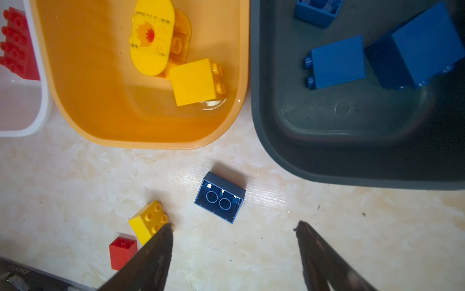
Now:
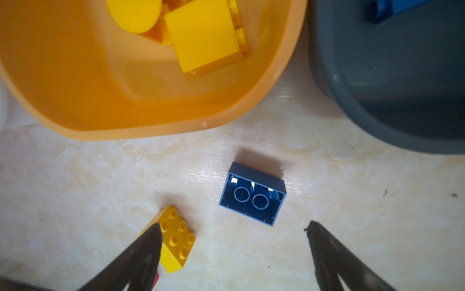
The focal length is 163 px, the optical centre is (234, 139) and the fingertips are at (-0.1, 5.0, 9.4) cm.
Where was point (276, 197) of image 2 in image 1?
[238, 202]
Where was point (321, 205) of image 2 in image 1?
[272, 212]
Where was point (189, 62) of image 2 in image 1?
[182, 100]
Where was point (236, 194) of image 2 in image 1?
[207, 196]
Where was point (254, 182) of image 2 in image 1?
[224, 190]
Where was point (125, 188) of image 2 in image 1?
[120, 182]
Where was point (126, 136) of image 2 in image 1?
[130, 145]
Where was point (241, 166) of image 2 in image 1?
[215, 175]
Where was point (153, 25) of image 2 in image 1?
[160, 72]
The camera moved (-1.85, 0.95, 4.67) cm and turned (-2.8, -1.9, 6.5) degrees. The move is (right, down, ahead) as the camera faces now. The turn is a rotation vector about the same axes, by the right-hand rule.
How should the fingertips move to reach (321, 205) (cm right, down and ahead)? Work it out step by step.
Same point in image 1: (272, 212)
Lens distortion: small
With the camera's turn undone = (272, 212) rotated by (2.8, 1.9, -6.5) degrees = (284, 198)
Parallax in x = 284 - 321 = -37 px
Pixels from centre = 284 - 234 = 50 px
Depth = (focal length * move right - pixels from centre * move ahead) / parallax = (163 * (-1.85) - 50 * 4.67) / (-37) = (-301.55 - 233.5) / (-37) = -535.05 / (-37) = 14.5 cm
Right of the camera: about 7.7 cm
Down from the camera: about 5.5 cm
From the fingertips = (right, down, depth) - fingertips = (7.7, 5.5, 14.5) - (-0.1, 5.0, 9.4) = (7.8, 0.5, 5.1) cm
Would closing now pinch that exact spot? no
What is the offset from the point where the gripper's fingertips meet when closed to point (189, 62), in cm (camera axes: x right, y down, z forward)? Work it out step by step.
Same point in image 1: (182, 100)
Lens distortion: small
With the camera's turn undone = (182, 100) rotated by (2.8, 1.9, -6.5) degrees = (183, 98)
Parallax in y = 98 - 62 = 36 px
Pixels from centre = 98 - 139 = -41 px
Depth = (focal length * move down - pixels from centre * move ahead) / parallax = (163 * 0.95 - (-41) * 4.67) / 36 = (154.85 - (-191.47)) / 36 = 346.32 / 36 = 9.6 cm
Right of the camera: about -2.7 cm
Down from the camera: about -4.2 cm
From the fingertips = (right, down, depth) - fingertips = (-2.7, -4.2, 9.6) - (-0.1, 5.0, 9.4) = (-2.6, -9.2, 0.2) cm
Would closing now pinch that exact spot? no
